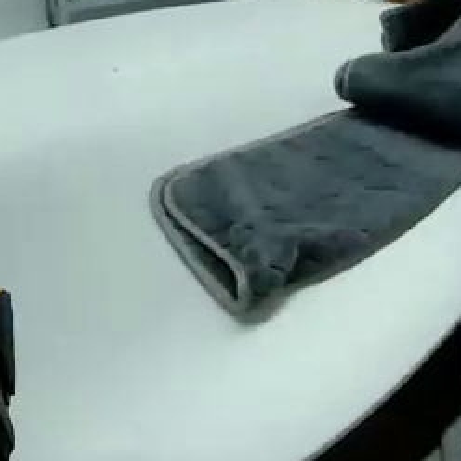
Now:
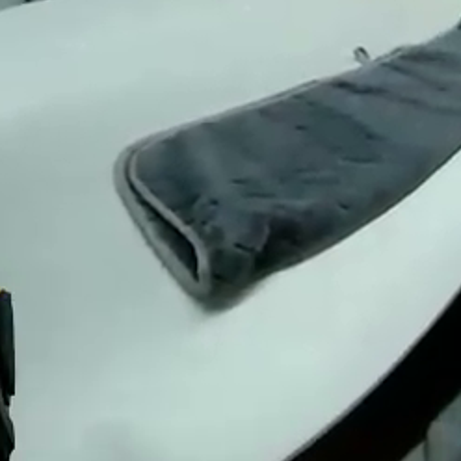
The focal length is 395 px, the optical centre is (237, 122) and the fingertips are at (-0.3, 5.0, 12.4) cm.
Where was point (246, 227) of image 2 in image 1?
[278, 250]
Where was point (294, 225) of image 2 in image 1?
[320, 248]
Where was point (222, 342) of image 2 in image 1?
[250, 356]
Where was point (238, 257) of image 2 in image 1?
[273, 276]
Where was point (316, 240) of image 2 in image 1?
[340, 261]
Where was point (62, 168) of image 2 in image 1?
[99, 193]
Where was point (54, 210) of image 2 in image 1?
[94, 233]
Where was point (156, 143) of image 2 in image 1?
[189, 172]
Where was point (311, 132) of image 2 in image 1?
[333, 162]
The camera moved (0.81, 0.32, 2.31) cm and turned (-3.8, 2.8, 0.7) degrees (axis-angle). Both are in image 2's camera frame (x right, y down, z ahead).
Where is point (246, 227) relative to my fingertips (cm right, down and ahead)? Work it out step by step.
Same point in image 1: (278, 250)
Lens distortion: too large to triangulate
Depth ≈ 20.7 cm
Right of the camera ≈ 0.5 cm
Down from the camera ≈ 5.7 cm
From the fingertips = (right, down, depth) − fingertips = (0.5, 5.7, 20.7) − (-0.3, 5.0, 12.4) = (0.8, 0.7, 8.3) cm
Between the fingers? no
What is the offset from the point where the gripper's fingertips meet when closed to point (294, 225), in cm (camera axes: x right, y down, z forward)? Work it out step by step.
Same point in image 1: (320, 248)
Lens distortion: small
Corrected for the turn = (320, 248) rotated by (3.8, -2.8, -0.7) degrees = (300, 218)
Disparity in y = 218 − 225 = -7 px, too small to triangulate
Depth ≈ 21.6 cm
Right of the camera ≈ 3.2 cm
Down from the camera ≈ 5.8 cm
From the fingertips = (right, down, depth) − fingertips = (3.2, 5.8, 21.6) − (-0.3, 5.0, 12.4) = (3.5, 0.8, 9.2) cm
Between the fingers? no
